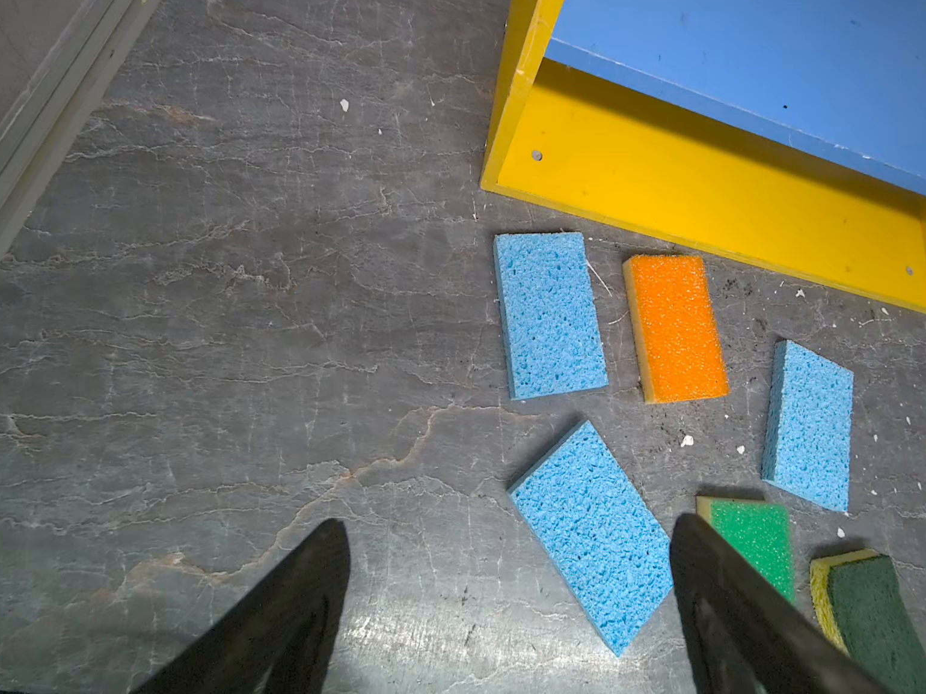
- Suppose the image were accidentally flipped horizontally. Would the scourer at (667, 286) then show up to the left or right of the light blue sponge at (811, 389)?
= right
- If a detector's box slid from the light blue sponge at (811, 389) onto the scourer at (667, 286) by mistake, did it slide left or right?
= left
